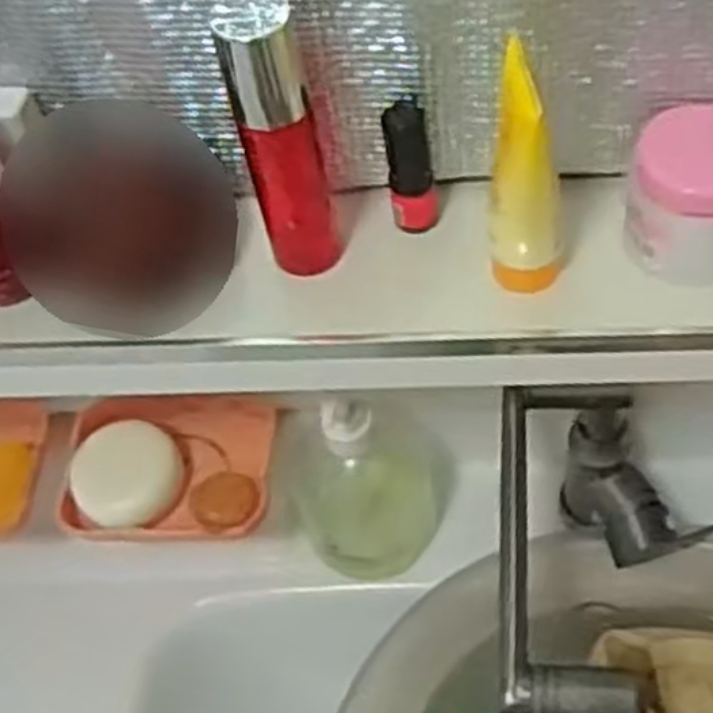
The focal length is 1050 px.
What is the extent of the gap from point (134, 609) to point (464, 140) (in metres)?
0.475

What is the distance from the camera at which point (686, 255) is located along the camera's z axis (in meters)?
0.449

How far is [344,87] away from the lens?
1.505ft

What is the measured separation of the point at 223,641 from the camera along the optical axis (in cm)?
68.8

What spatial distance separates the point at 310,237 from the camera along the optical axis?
1.543 ft

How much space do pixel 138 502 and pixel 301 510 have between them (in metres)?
0.102

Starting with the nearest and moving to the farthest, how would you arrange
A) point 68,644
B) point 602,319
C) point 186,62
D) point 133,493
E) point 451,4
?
point 451,4 → point 186,62 → point 602,319 → point 133,493 → point 68,644

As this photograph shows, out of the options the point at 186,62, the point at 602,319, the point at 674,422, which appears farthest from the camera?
the point at 674,422

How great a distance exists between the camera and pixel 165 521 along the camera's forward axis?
0.652 m

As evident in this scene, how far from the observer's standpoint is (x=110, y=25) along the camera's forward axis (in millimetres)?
440

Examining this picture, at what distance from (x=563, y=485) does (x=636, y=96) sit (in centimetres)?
31.5

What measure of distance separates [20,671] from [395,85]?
0.516 meters

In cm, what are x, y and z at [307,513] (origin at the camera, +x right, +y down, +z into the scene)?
(-2.9, 9.8, 67.7)

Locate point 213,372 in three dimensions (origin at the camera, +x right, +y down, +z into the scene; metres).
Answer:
(-0.074, 0.008, 0.565)

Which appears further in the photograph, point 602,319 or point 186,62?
point 602,319

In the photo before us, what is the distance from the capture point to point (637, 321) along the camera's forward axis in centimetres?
50.4

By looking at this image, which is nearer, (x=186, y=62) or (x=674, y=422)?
(x=186, y=62)

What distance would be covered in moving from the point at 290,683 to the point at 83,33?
1.490ft

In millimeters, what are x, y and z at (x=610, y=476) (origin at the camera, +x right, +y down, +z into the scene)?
(156, 73, 635)

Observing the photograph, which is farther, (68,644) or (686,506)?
(68,644)

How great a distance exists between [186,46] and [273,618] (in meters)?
0.401

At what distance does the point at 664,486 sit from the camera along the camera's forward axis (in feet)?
2.307

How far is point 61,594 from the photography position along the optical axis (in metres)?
0.772
